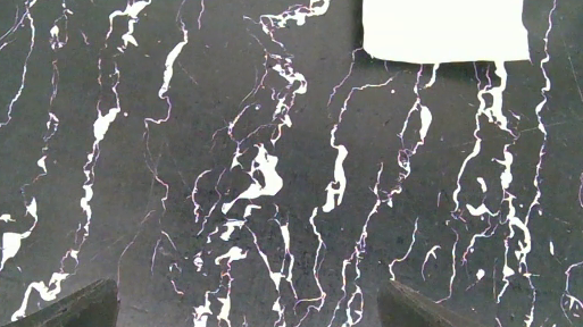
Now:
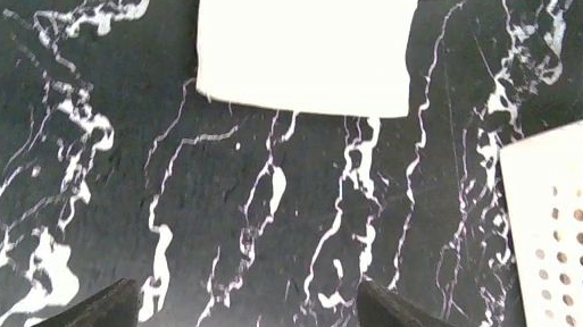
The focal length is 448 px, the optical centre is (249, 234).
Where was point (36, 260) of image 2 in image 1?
[256, 164]
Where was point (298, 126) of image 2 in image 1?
[438, 77]
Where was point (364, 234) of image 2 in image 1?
[502, 158]
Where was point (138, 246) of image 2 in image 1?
[323, 159]
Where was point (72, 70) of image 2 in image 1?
[281, 47]
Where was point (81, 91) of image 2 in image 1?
[286, 58]
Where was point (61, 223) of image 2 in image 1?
[272, 140]
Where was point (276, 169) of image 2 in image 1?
[423, 107]
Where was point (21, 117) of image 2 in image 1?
[250, 75]
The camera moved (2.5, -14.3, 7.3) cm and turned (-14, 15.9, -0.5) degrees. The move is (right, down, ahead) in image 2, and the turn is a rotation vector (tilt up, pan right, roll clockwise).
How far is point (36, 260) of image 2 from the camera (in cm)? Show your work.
In image 1: (256, 164)
Lens distortion: small
With the camera's turn undone = (256, 164) rotated by (14, -15.9, 0.5) degrees = (125, 39)
Parallax in y = 39 − 260 = -221 px
Pixels from centre = 39 − 234 = -195 px
Depth = (focal length × move down − pixels from centre × move ahead) ÷ parallax = (448 × (-14.3) − (-195) × 7.3) ÷ (-221) = (-6406.4 − (-1423.5)) ÷ (-221) = -4982.9 ÷ (-221) = 22.5 cm
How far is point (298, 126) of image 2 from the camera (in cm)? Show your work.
In image 1: (438, 77)
Lens distortion: small
With the camera's turn undone = (438, 77) rotated by (14, -15.9, 0.5) degrees = (319, -40)
Parallax in y = -40 − 126 = -166 px
Pixels from centre = -40 − 234 = -274 px
Depth = (focal length × move down − pixels from centre × move ahead) ÷ parallax = (448 × (-14.3) − (-274) × 7.3) ÷ (-166) = (-6406.4 − (-2000.2)) ÷ (-166) = -4406.2 ÷ (-166) = 26.5 cm
